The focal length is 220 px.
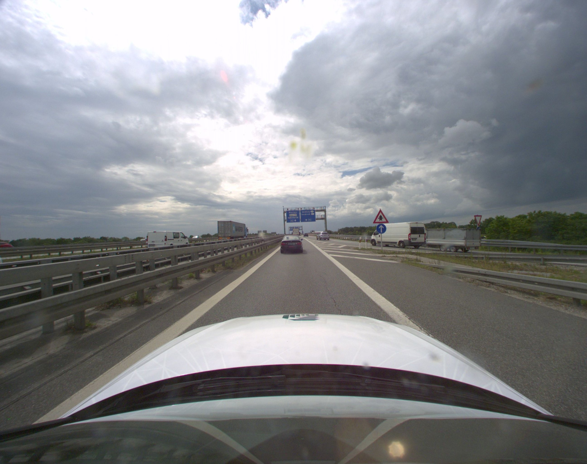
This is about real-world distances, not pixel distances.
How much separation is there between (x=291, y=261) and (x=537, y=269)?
10509 millimetres

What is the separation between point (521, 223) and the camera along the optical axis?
54711 millimetres

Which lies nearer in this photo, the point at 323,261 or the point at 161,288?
the point at 161,288

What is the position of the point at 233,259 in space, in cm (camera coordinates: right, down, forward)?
(-336, 149, 1156)

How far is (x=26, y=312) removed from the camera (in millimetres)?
2498

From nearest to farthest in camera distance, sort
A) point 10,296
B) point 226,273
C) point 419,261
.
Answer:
point 10,296
point 226,273
point 419,261

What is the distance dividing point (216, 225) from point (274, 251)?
78.1 feet

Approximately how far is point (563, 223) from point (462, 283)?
253ft

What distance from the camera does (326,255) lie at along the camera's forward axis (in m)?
14.4

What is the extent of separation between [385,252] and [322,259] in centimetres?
540

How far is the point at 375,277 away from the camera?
720 cm

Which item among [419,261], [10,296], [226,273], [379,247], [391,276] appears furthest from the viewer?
[379,247]

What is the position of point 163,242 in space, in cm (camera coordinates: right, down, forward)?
(-1189, 106, 1942)

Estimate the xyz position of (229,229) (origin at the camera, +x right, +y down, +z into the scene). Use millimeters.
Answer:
(-12096, -146, 39276)

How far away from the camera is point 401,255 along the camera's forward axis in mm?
13806

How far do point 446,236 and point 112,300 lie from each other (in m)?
19.6

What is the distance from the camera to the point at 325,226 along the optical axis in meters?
78.4

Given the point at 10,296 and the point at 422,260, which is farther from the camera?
the point at 422,260

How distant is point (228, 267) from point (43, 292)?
642 centimetres

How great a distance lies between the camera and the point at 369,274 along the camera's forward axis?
7663 millimetres

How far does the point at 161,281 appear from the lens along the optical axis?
5008mm

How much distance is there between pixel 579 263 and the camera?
9.77 m
